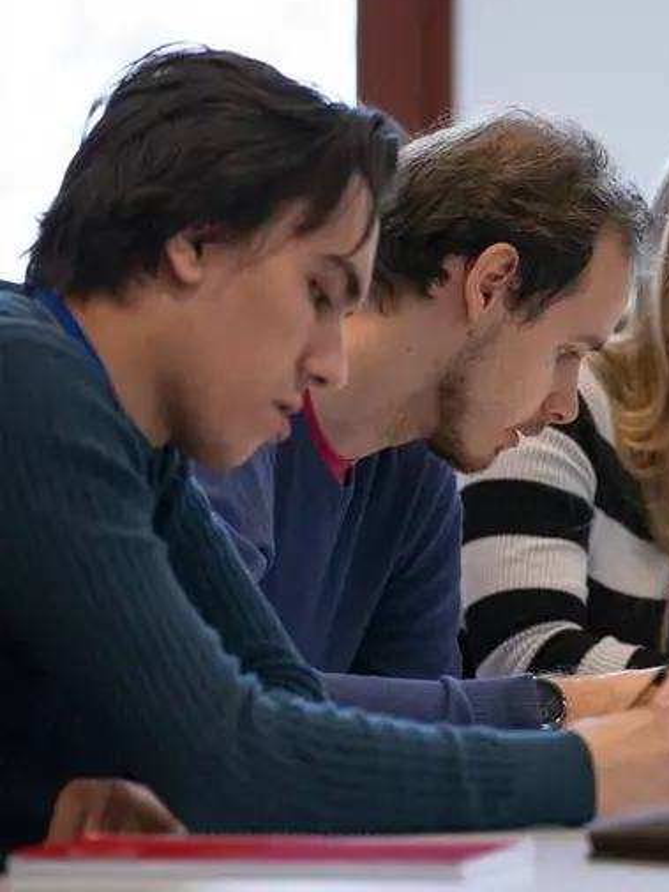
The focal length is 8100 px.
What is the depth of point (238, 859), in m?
5.387
